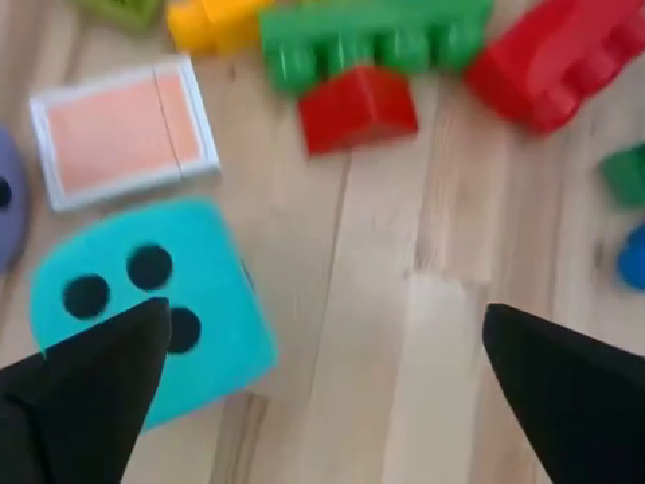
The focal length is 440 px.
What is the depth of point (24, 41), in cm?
26.0
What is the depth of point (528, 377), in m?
0.090
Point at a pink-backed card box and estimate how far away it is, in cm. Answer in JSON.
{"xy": [121, 127], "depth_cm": 23.3}
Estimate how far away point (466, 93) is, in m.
0.259
